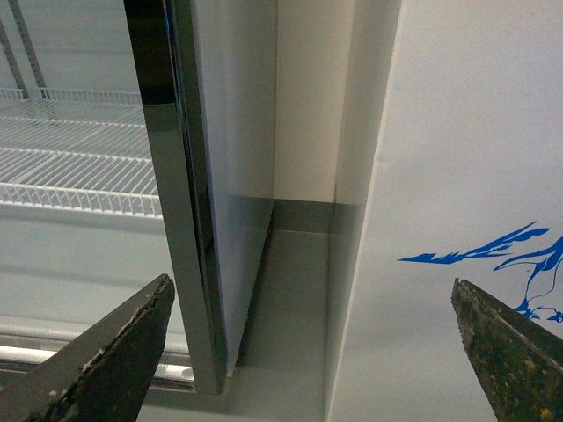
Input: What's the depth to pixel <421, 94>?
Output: About 0.242 m.
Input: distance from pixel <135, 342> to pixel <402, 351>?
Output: About 0.377 m.
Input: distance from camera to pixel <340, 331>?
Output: About 0.420 m.
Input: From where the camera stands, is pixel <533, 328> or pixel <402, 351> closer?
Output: Pixel <533, 328>.
